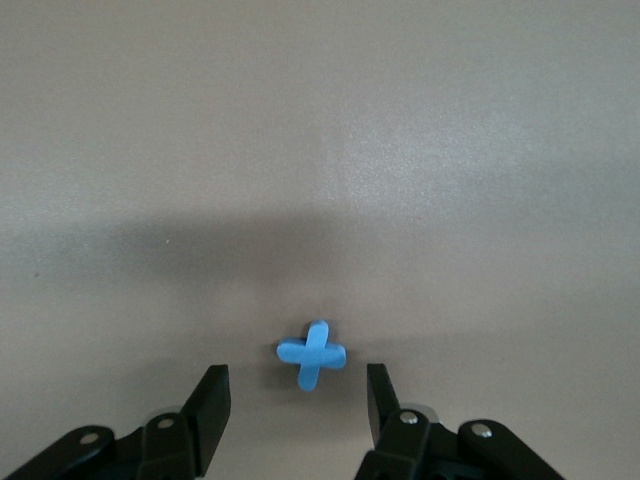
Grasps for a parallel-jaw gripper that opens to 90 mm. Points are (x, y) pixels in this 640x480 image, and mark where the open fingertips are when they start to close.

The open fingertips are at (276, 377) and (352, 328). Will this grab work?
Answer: Yes

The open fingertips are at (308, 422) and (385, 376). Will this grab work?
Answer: No

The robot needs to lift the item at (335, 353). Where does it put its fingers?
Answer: [[268, 379], [359, 327]]

